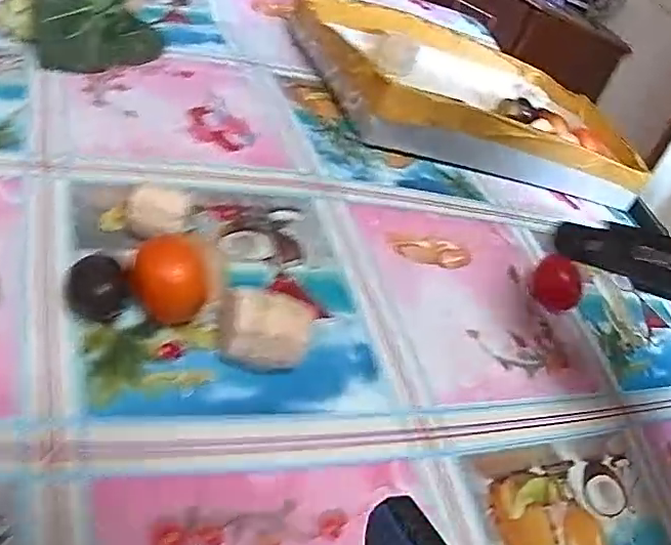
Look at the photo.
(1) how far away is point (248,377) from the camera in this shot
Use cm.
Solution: 23.5 centimetres or so.
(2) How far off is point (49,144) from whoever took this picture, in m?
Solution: That's 0.289 metres.
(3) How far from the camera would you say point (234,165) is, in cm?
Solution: That's 33.0 centimetres.
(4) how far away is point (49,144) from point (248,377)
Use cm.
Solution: My estimate is 16.0 centimetres.
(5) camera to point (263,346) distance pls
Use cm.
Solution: Point (263,346) sits about 23.0 centimetres away.
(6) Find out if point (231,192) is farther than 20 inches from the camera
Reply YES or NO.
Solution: NO.
